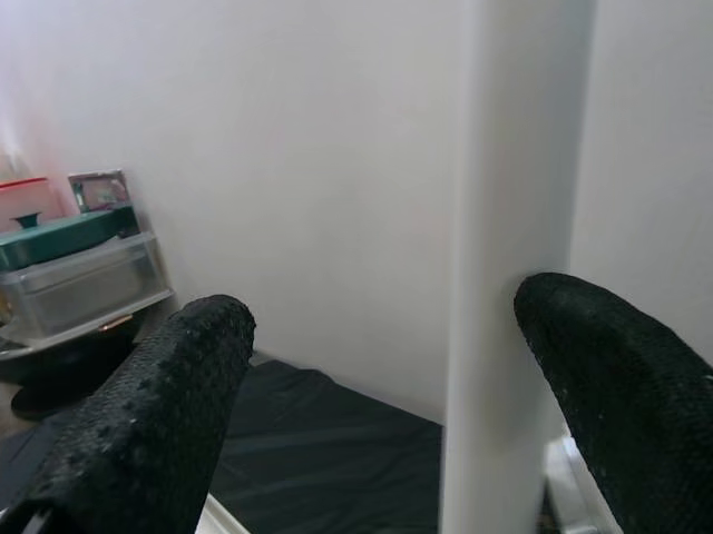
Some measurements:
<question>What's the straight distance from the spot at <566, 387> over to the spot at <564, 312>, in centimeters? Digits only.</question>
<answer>1.4</answer>
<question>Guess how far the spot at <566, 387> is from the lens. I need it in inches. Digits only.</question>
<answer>3.2</answer>
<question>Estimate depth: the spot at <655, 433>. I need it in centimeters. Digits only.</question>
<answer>6.1</answer>
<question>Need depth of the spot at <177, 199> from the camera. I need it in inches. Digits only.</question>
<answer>34.5</answer>
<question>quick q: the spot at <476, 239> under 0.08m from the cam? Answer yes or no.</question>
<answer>No</answer>
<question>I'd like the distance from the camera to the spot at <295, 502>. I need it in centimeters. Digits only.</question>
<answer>49.6</answer>
